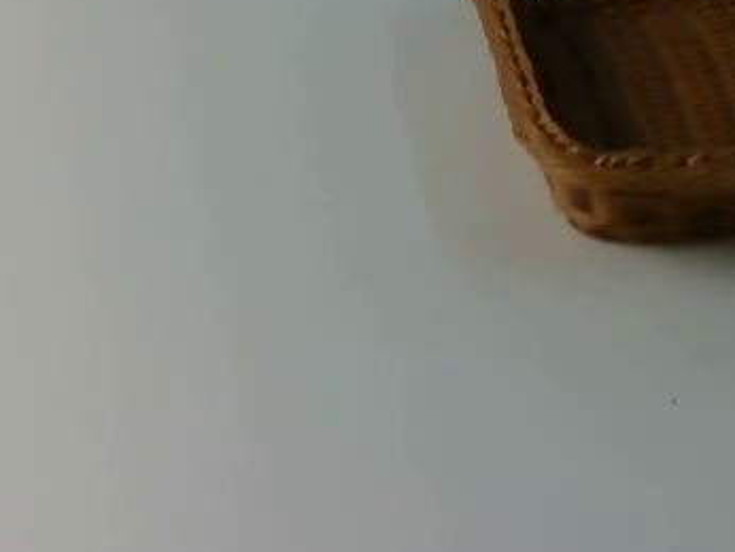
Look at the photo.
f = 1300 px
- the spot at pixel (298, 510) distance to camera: 478mm
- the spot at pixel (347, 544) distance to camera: 468mm
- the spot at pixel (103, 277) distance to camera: 554mm
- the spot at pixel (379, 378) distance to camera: 515mm
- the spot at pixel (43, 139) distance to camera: 613mm
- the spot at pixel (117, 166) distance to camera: 598mm
